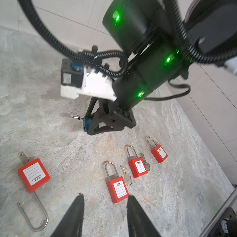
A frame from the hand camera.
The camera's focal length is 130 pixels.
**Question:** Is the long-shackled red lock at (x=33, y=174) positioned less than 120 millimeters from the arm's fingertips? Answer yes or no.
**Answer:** No

